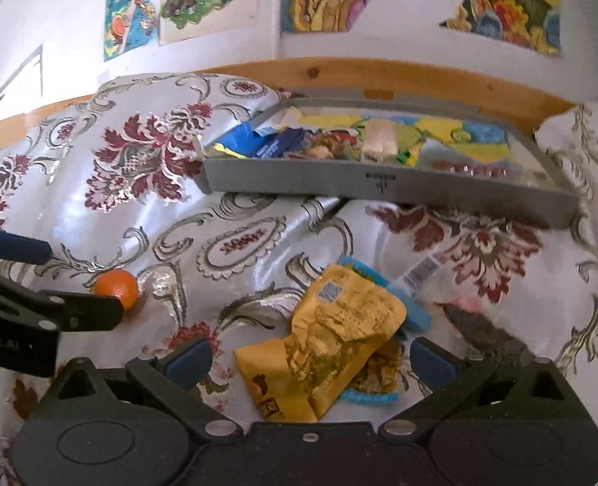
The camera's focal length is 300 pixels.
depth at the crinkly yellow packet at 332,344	16.2 centimetres
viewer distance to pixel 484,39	37.2 centimetres
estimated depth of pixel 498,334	14.8 centimetres
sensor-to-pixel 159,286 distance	21.4 centimetres
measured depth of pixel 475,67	40.4 centimetres
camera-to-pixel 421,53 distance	42.9 centimetres
